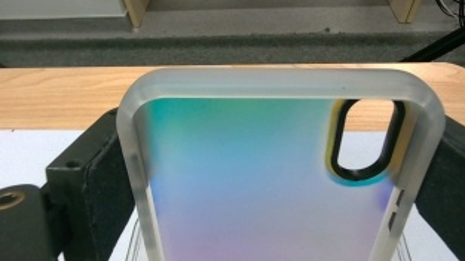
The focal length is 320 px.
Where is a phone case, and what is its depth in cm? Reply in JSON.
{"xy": [256, 211], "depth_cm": 8.1}
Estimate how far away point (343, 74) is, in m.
0.066
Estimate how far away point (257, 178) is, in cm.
7.6
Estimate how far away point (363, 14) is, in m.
1.450
